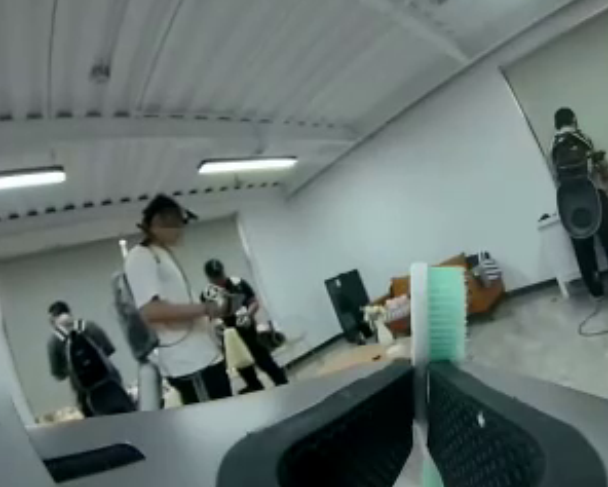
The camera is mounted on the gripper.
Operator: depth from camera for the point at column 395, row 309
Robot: 3493 mm
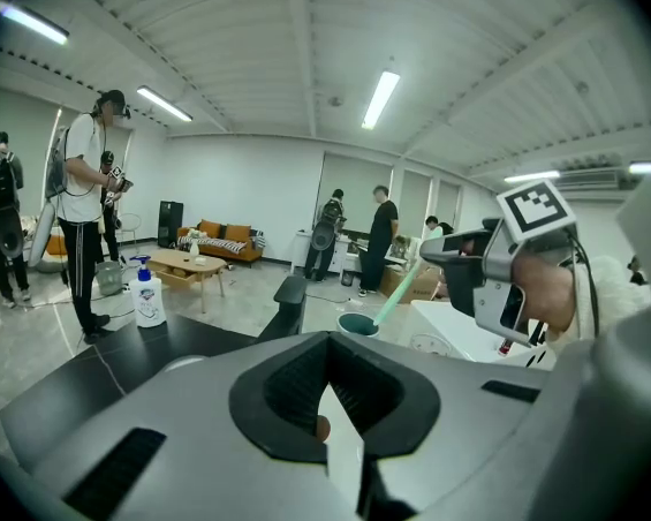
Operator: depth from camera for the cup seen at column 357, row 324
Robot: 340 mm
